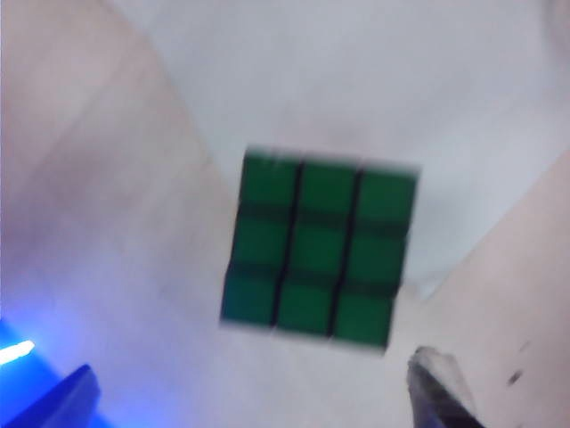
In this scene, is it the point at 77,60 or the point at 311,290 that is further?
the point at 77,60

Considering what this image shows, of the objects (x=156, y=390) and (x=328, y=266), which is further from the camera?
(x=156, y=390)

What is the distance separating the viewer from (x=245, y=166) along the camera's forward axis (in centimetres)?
13.8

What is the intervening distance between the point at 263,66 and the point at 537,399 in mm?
203

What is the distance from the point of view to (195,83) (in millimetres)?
195

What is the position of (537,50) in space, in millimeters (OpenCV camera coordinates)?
(110, -72, 180)

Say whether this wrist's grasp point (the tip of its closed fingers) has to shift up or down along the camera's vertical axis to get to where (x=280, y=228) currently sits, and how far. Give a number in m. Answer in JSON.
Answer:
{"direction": "up", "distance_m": 0.032}

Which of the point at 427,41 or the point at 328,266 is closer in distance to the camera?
the point at 328,266

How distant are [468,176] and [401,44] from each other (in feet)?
0.22

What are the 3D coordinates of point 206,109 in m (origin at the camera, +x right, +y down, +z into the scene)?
(-0.040, -0.050, 0.195)

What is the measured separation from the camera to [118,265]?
0.665ft

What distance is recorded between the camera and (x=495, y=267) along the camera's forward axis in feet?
0.62

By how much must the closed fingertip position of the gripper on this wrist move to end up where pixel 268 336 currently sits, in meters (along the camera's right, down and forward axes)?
(-0.002, 0.024, 0.103)

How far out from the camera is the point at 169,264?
20.1 cm

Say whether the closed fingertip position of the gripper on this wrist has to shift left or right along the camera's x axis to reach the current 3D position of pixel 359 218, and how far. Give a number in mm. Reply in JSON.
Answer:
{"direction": "right", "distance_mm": 32}

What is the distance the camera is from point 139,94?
198mm

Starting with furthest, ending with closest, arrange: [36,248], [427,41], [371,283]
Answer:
[36,248], [427,41], [371,283]

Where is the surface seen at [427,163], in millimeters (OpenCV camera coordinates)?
(64, -23, 188)

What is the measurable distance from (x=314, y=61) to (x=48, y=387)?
0.21m

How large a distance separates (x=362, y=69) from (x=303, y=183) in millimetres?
82

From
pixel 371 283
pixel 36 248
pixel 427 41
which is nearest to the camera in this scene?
pixel 371 283

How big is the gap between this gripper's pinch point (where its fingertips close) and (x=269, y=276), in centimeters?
4.5

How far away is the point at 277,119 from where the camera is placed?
0.632 ft

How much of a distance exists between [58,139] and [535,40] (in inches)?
9.01

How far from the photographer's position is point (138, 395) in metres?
0.20

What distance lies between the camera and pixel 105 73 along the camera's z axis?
199 mm

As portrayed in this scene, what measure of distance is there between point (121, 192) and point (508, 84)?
18.8 centimetres
